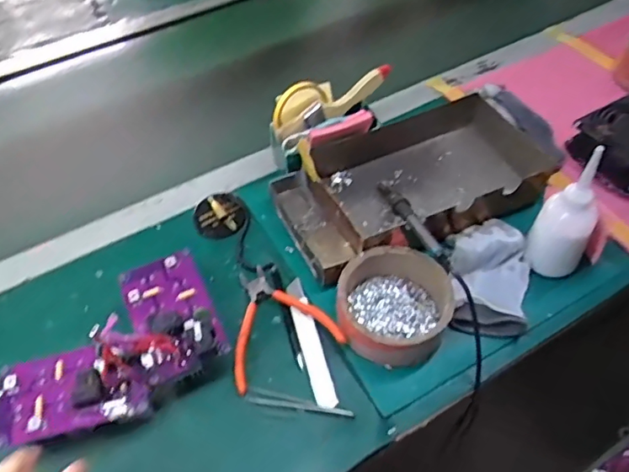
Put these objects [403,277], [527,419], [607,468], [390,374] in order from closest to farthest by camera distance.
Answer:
[390,374] < [403,277] < [607,468] < [527,419]

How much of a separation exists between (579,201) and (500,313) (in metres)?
0.148

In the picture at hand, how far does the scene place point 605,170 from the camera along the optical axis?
0.731 m

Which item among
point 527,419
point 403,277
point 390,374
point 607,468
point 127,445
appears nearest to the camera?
point 127,445

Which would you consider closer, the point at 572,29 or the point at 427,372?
the point at 427,372

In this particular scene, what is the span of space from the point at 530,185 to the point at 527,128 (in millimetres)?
91

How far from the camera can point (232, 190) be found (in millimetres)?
762

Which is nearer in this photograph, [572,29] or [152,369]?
[152,369]

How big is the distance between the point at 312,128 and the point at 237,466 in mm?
408

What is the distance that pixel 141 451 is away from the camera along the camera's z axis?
1.754 feet

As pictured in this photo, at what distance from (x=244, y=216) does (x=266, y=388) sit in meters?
0.233

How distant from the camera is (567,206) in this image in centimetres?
60.5

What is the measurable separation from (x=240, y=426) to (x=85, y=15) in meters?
0.860

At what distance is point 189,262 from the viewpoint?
609 millimetres

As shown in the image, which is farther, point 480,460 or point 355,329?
point 480,460

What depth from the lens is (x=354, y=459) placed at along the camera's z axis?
532 mm

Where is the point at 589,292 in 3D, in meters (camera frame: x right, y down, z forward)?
(0.320, 0.065, 0.643)

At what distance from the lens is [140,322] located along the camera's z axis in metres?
0.577

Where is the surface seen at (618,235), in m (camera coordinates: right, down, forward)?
(0.375, -0.001, 0.680)

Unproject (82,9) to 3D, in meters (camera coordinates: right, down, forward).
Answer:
(-0.446, -0.434, 1.056)

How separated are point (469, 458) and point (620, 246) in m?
0.668

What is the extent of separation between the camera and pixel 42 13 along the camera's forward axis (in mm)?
1030

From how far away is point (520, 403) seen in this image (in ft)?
3.758
